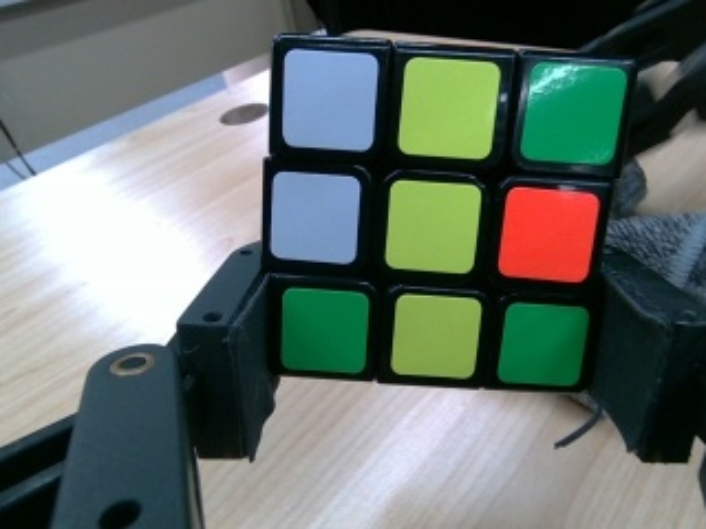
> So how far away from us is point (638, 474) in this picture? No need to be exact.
about 0.16 metres
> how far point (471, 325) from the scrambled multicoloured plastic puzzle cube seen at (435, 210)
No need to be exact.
about 0.02 metres
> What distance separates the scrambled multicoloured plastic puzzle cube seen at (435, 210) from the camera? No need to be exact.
about 0.08 metres
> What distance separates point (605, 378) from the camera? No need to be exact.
about 0.08 metres
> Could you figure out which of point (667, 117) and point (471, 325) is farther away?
point (667, 117)
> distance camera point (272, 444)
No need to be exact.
about 0.19 metres
